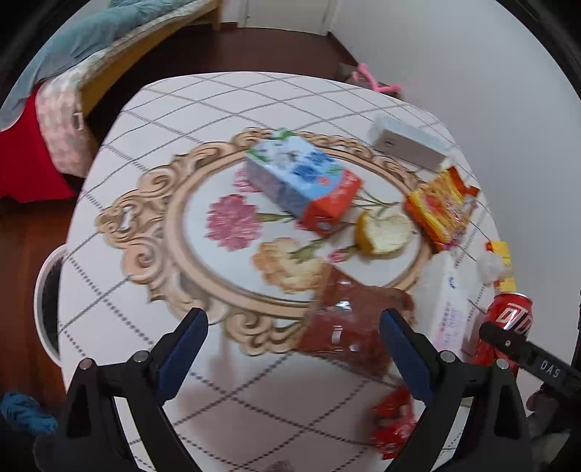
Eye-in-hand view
Of the milk carton seen at (301, 181) and the peel, which object has the smaller physical size? Answer in JSON.
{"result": "peel"}
If the robot picked up the snack bag seen at (441, 210), which horizontal direction would it need to carry it to reach the milk carton seen at (301, 181)? Answer in JSON.
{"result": "left"}
To get to the snack bag seen at (441, 210), must the brown wrapper move right or left in the picture? Answer in JSON.
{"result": "right"}
In the image, to move the peel to the brown wrapper, is the direction down or up? Answer in JSON.
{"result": "down"}
